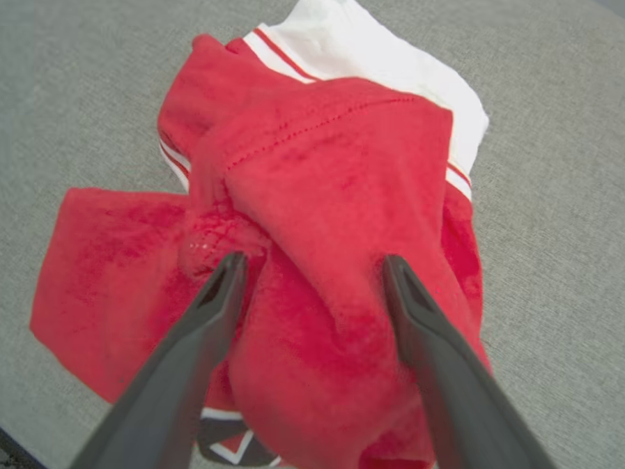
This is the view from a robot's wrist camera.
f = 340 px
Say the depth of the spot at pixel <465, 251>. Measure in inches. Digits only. 6.0
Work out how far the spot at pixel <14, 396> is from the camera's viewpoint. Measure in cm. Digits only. 17.3
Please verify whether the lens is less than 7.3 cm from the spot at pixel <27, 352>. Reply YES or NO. NO
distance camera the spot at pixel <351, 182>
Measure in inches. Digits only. 4.3
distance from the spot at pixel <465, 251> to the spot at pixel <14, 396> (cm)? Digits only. 24.1
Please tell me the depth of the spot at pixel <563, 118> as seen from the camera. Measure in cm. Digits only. 22.1
